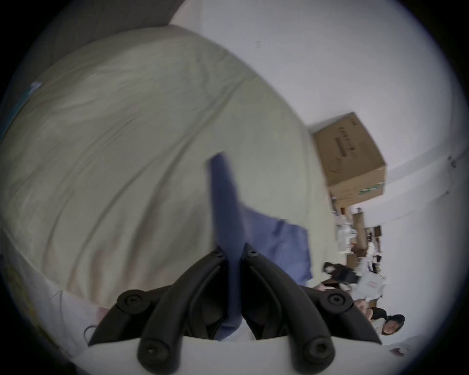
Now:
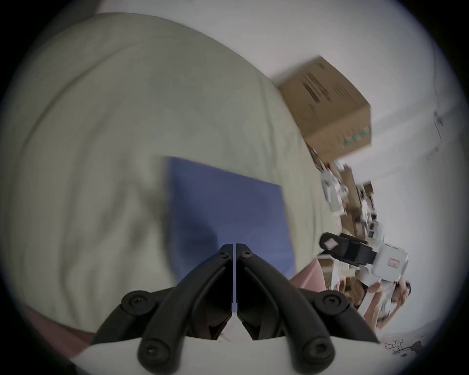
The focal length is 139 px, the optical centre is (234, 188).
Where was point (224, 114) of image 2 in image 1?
[285, 176]
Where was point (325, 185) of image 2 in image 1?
[337, 228]
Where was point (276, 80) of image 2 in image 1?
[313, 129]
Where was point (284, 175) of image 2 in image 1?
[312, 220]
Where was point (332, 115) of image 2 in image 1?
[354, 170]
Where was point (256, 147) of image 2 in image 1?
[299, 200]
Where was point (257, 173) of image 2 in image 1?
[299, 220]
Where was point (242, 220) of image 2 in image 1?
[290, 248]
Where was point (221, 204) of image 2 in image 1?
[283, 238]
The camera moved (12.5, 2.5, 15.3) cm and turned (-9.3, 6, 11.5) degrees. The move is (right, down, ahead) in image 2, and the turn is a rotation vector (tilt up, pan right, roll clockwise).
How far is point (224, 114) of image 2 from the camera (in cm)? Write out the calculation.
Match in image 1: (285, 176)
Lens distortion: too large to triangulate
Depth ≈ 28.1 cm
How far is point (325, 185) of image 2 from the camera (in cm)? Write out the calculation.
Match in image 1: (337, 228)
Lens distortion: too large to triangulate
Depth ≈ 70.7 cm
